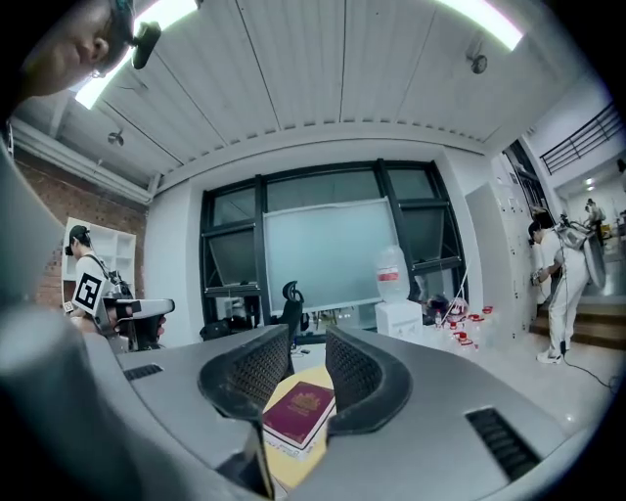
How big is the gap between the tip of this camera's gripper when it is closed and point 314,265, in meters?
1.613

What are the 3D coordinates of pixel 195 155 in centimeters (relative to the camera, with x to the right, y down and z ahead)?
(-155.8, -131.7, 148.6)

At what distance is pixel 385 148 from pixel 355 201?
0.806 meters

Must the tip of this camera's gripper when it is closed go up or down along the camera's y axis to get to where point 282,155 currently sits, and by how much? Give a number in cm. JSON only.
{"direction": "up", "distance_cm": 120.1}

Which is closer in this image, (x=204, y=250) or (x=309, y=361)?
(x=309, y=361)

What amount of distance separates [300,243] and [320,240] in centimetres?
23.6

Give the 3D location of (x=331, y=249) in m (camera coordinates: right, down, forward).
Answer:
(0.245, -0.037, 1.720)

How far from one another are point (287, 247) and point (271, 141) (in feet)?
4.274

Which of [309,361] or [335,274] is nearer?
[309,361]

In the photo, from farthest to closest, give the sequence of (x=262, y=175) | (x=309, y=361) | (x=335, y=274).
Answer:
(x=262, y=175), (x=335, y=274), (x=309, y=361)

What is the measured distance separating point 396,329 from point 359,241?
1.036 meters

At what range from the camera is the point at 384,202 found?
5.597 ft

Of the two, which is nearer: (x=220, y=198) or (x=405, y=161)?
(x=405, y=161)

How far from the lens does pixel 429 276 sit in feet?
5.699

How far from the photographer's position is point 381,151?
1572 millimetres

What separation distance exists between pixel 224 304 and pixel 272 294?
79.7 cm

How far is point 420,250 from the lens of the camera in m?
1.711

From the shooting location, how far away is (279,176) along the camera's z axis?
187.3 centimetres

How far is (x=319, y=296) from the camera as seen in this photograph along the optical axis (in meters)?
1.667

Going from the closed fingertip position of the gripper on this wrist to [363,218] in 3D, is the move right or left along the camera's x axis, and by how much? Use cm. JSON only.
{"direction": "right", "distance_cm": 65.5}

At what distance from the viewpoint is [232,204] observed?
2.010 meters

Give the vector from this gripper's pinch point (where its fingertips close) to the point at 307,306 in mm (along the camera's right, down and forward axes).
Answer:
(-23, 583, 1557)

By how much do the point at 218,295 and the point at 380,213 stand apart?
2306 millimetres

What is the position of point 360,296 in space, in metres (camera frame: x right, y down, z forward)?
(0.580, 0.506, 1.622)

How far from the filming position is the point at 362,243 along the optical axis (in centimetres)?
169.1

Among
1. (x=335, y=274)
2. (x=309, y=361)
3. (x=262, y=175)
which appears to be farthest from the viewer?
(x=262, y=175)

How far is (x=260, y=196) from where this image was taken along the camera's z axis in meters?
1.796
